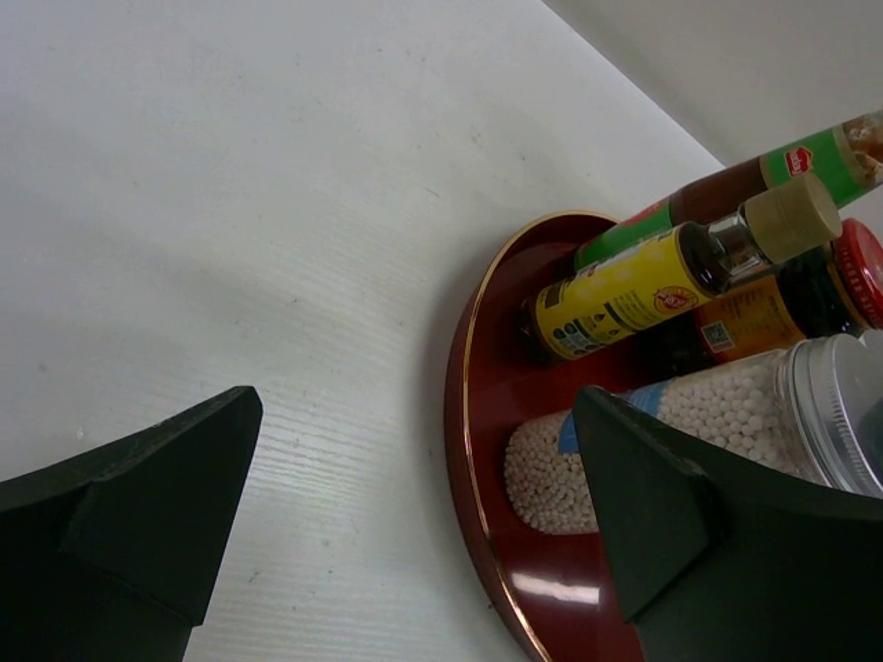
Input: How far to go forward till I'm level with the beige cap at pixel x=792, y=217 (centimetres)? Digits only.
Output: 8.1
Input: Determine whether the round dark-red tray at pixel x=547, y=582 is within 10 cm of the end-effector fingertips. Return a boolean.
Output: False
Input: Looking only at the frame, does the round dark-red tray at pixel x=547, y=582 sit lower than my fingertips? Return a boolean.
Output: True
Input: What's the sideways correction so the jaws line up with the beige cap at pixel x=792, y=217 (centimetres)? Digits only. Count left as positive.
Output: -14.1
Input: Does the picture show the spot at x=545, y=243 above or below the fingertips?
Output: Above
